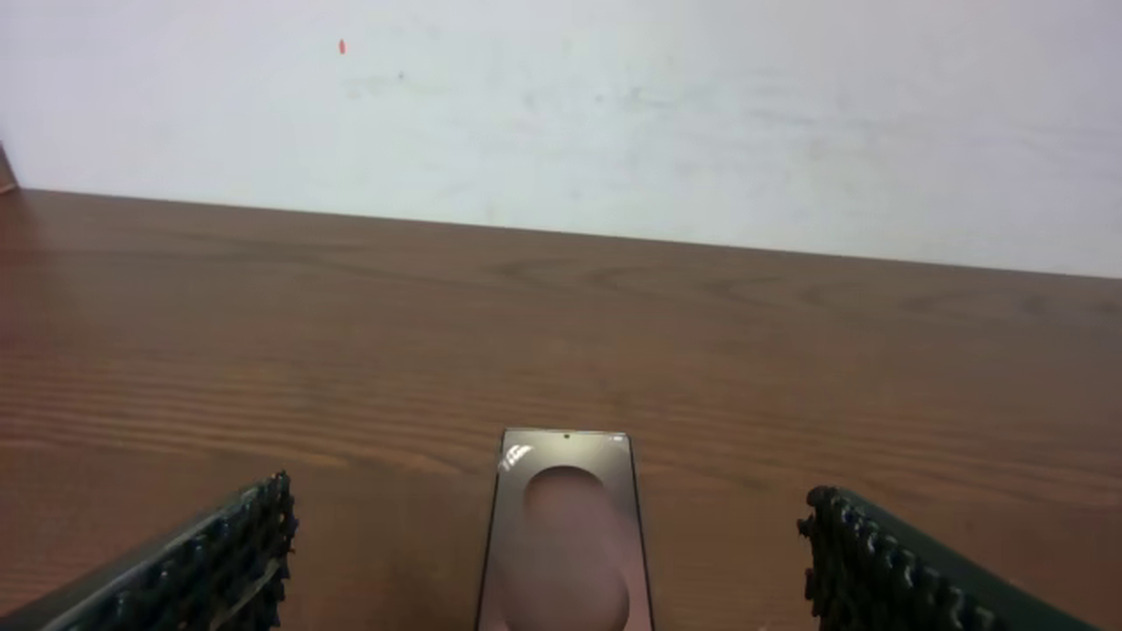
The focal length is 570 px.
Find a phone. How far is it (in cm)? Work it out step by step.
Pixel: (567, 584)
Endpoints: (489, 530), (640, 530)
Size in the image = 640 − 489 = 151 px
Physical size ≈ 7.6 cm
Distance = focal length × physical size ÷ size in the image = 570 × 7.6 ÷ 151 = 28.7 cm
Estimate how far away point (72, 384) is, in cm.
34.3
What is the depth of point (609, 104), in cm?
54.8
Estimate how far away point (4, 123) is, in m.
0.547
